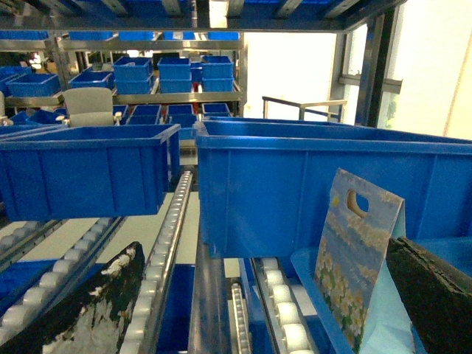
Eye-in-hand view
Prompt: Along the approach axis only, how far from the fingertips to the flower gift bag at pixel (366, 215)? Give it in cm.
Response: Looks like 14.6 centimeters.

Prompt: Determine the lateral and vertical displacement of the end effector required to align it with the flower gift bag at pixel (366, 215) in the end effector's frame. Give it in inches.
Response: You'd move 4.1 inches to the right and 3.8 inches down.

